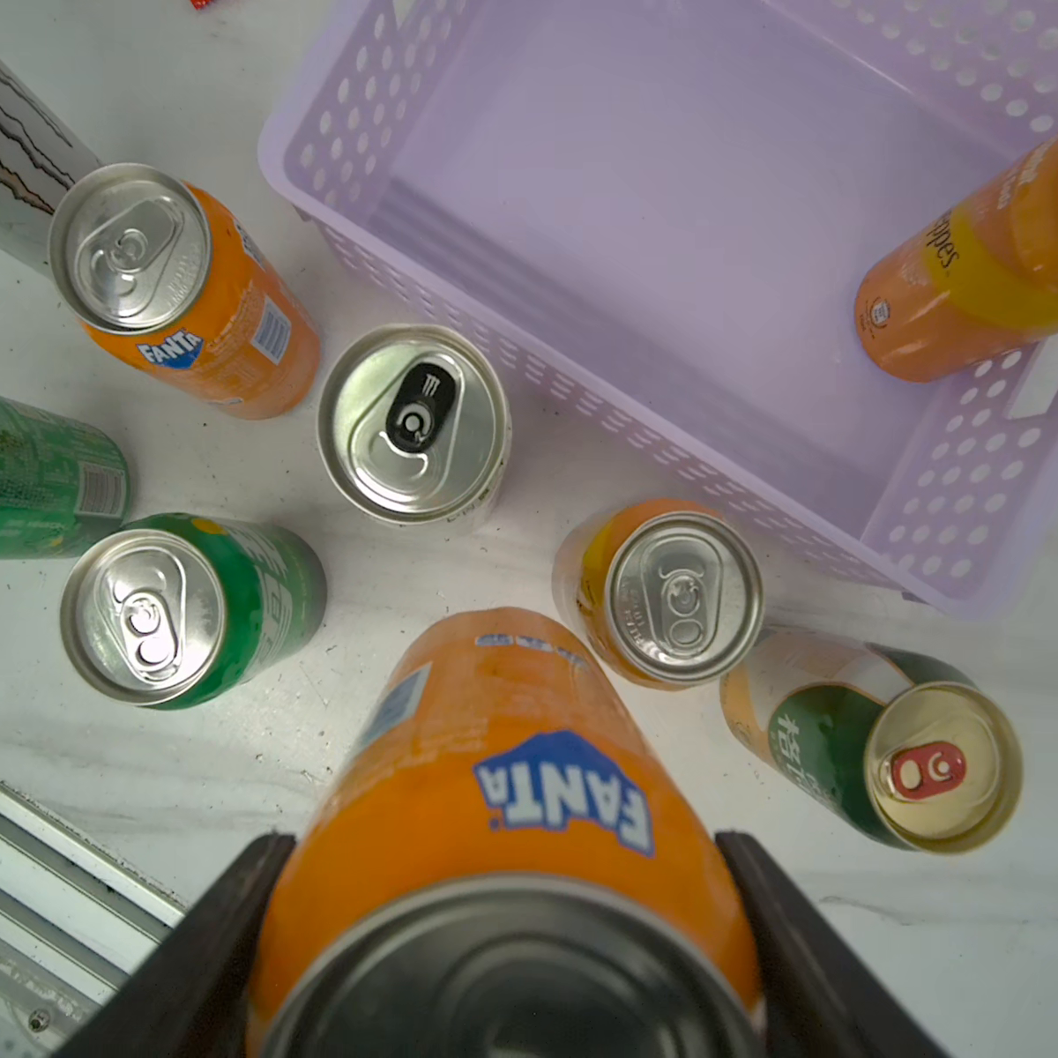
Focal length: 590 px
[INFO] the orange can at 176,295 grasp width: 6.2 cm.
